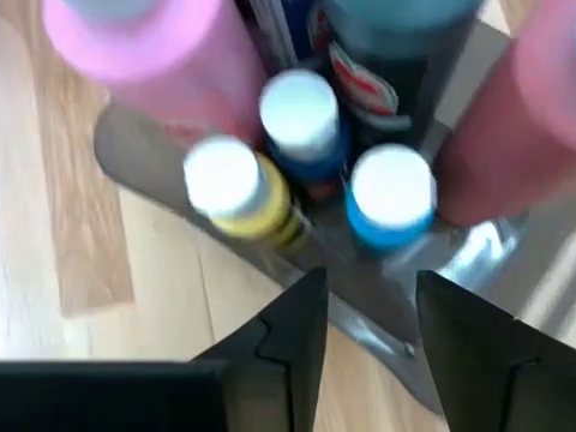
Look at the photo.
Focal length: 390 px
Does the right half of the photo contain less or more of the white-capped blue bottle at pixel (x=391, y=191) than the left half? More.
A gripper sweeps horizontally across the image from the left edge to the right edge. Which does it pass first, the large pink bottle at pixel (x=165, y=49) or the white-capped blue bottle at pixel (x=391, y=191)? The large pink bottle.
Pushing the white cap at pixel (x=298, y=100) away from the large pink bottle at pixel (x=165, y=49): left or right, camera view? Right.
